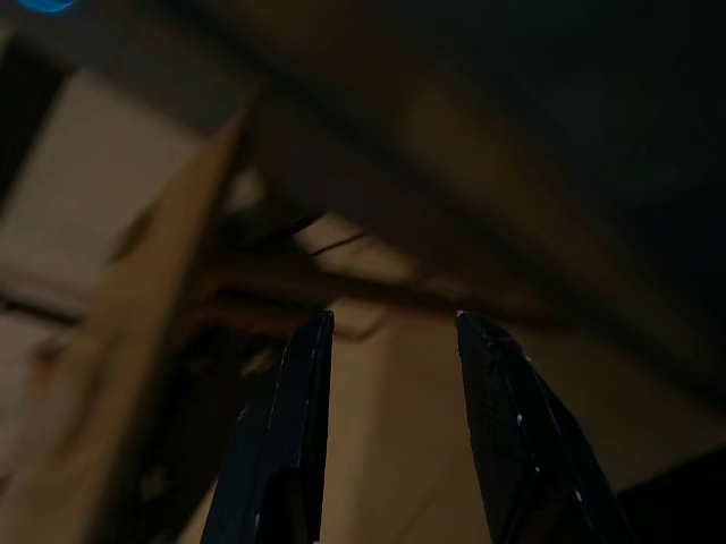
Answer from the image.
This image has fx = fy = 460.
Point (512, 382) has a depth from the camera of 0.08 meters.
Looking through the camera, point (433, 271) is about 0.85 meters away.
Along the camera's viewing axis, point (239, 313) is 0.93 meters out.
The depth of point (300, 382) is 0.08 meters.
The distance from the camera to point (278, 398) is 0.08 meters.
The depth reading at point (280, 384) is 0.08 meters.
